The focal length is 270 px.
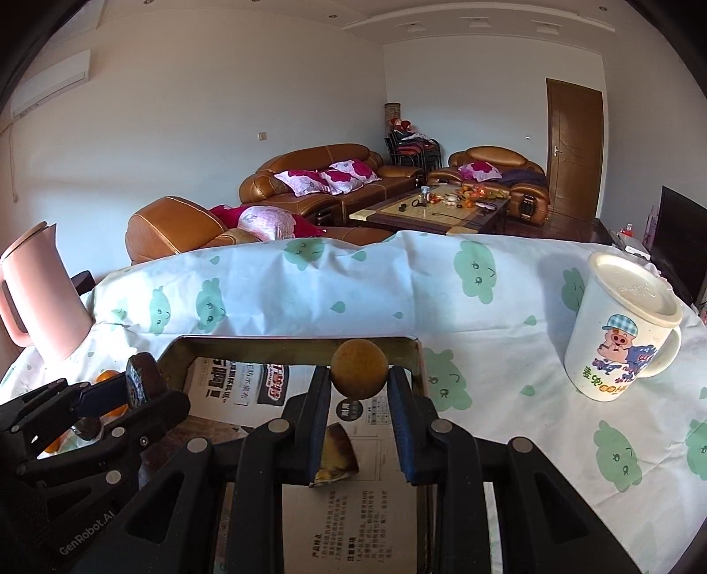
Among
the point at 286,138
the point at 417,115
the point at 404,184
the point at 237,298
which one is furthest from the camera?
the point at 417,115

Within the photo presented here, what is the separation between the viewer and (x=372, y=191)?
249.7 cm

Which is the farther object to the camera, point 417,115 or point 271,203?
point 417,115

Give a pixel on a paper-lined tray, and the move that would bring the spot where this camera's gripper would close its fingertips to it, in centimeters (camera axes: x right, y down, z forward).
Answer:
(287,347), offset (-5.1, -0.5, 6.1)

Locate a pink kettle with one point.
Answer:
(40, 292)

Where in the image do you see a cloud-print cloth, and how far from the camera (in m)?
(354, 292), 0.252 m

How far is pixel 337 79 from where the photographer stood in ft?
8.88

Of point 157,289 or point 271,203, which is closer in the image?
point 157,289

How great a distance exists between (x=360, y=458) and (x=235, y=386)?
117 millimetres

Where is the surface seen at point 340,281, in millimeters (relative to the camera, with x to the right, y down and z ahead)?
(-14, -22, 252)

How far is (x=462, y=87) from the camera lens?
2847mm

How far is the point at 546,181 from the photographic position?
2.58m

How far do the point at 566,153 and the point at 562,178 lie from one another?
15.82 inches

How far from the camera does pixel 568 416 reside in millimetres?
146

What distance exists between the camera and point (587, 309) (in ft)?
0.49

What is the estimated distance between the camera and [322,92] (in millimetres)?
2645

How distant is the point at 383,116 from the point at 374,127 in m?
0.36

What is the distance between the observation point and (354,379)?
11.1 cm

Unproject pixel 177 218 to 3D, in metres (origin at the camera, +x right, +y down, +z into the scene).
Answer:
(-0.828, -0.398, 1.012)

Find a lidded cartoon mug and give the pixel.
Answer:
[628,331]

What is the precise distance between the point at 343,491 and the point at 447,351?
0.14 m
